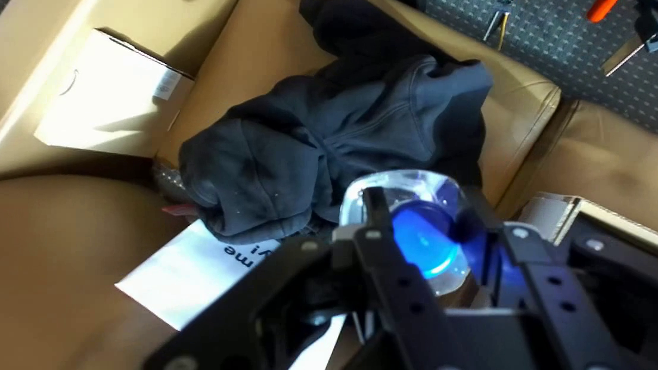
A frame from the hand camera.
<question>For this image, determine the depth of the spot at (254, 312). [cm]</question>
<answer>It's 9.6 cm away.</answer>
<question>the spot at (129, 251) further than 100 cm from cam</question>
<answer>no</answer>
<question>What distance is the spot at (247, 245) from the camera at? [cm]</question>
<answer>The depth is 58.7 cm.</answer>
